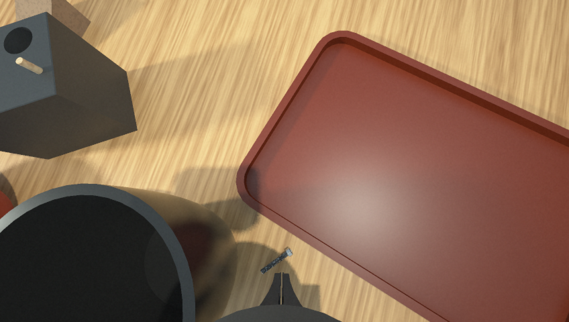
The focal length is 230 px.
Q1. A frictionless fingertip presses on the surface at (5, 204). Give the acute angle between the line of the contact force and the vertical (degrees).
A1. 57

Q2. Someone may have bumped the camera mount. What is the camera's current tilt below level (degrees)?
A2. 79

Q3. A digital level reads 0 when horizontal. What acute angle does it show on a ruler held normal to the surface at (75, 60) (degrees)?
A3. 0

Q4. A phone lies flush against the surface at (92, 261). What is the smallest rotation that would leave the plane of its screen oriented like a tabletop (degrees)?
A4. 82

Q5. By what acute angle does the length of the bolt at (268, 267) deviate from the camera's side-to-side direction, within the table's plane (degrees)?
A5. 35

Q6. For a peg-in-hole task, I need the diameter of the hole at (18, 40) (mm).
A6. 19

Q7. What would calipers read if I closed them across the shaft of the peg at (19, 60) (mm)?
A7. 4

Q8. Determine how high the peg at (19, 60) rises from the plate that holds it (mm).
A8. 10

